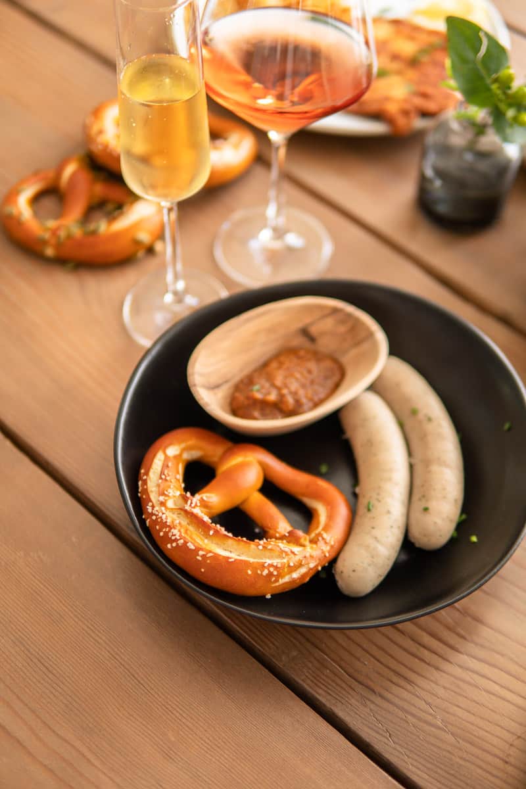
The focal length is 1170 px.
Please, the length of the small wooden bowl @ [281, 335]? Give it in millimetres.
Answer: 112 mm
